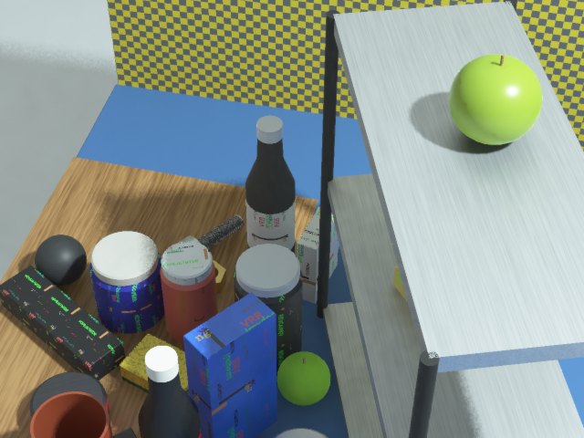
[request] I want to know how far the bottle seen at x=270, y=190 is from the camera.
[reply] 1.30 meters
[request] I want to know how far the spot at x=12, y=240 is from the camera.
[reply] 2.37 meters
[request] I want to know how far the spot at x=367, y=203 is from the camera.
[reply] 1.17 meters
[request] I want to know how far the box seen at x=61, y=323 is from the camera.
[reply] 1.30 meters
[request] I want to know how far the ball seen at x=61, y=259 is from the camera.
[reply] 1.34 meters
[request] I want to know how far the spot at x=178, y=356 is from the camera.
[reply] 1.27 meters
